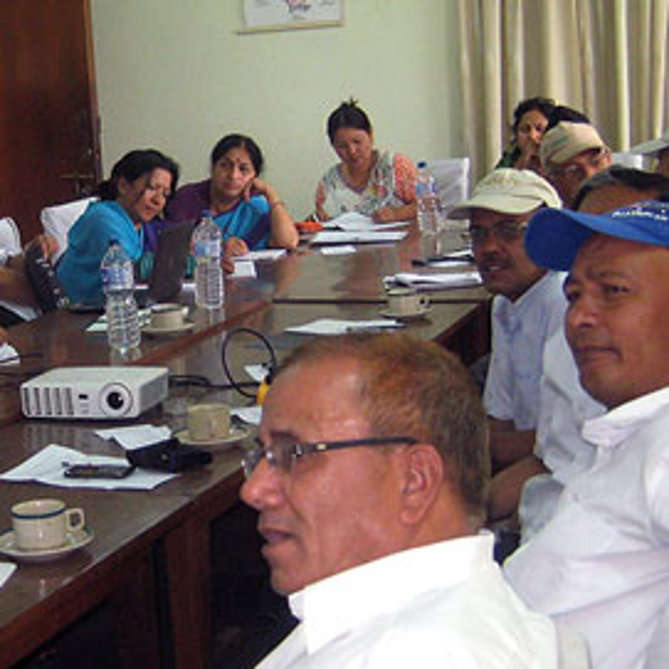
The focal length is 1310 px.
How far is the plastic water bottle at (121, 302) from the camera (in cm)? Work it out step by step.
Endpoints: (114, 242), (126, 362)
True size ≈ 32.3 cm
Size in the image = sqrt((126 - 114)^2 + (362 - 242)^2) = 121 px
Depth = focal length * true size / size in the image = 1310 * 32.3 / 121 = 349.7 cm
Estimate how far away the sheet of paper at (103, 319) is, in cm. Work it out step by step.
Endpoints: (89, 324), (149, 322)
True size ≈ 17.3 cm
Size in the image = sqrt((149 - 89)^2 + (324 - 322)^2) = 60 px
Depth = focal length * true size / size in the image = 1310 * 17.3 / 60 = 377.7 cm
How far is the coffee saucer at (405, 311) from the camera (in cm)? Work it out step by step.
Endpoints: (382, 312), (429, 311)
True size ≈ 13.0 cm
Size in the image = sqrt((429 - 382)^2 + (312 - 311)^2) = 47 px
Depth = focal length * true size / size in the image = 1310 * 13.0 / 47 = 362.3 cm
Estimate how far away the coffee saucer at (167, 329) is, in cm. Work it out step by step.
Endpoints: (141, 328), (193, 327)
True size ≈ 14.4 cm
Size in the image = sqrt((193 - 141)^2 + (328 - 327)^2) = 52 px
Depth = focal length * true size / size in the image = 1310 * 14.4 / 52 = 362.8 cm
